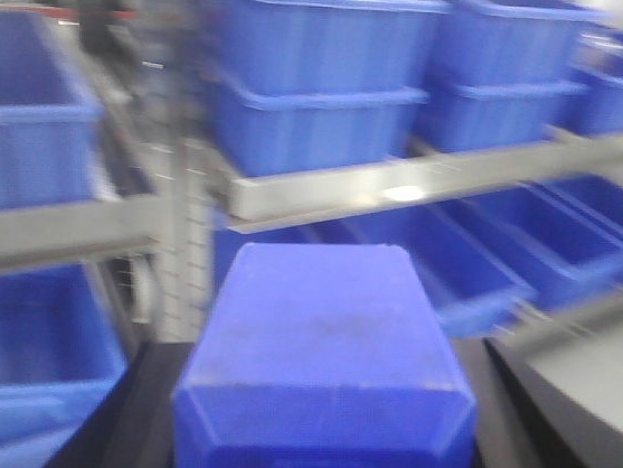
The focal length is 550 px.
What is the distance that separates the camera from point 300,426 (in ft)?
0.25

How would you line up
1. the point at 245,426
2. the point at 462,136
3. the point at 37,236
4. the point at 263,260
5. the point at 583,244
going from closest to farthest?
the point at 245,426, the point at 263,260, the point at 37,236, the point at 462,136, the point at 583,244

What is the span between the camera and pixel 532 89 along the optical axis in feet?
4.08

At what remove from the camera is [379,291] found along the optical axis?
4.05 inches

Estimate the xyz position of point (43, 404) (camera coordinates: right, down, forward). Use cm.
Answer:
(-46.1, 29.3, 97.0)

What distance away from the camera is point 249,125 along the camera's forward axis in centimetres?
95.0

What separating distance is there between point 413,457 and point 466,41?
1.21 meters

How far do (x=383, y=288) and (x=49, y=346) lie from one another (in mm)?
1502

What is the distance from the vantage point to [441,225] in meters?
1.91

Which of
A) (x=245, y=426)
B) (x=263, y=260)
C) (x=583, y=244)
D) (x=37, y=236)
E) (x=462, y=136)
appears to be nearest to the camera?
(x=245, y=426)

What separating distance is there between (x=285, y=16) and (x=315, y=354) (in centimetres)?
87.6

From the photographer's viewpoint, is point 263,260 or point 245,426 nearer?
point 245,426

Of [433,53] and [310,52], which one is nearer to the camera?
[310,52]

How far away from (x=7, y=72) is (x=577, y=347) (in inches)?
81.75

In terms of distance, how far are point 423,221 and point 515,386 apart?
1.90 metres

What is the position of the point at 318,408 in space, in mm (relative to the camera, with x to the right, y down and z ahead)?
(1, 24, 77)

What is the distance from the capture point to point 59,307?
1507 mm

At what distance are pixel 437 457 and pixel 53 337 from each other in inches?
60.87

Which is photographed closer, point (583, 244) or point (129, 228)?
point (129, 228)

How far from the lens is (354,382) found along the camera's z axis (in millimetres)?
79

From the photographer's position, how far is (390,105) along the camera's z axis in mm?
1042

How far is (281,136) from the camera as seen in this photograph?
97.1cm

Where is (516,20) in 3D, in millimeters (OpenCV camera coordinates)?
(413, -431, 1117)
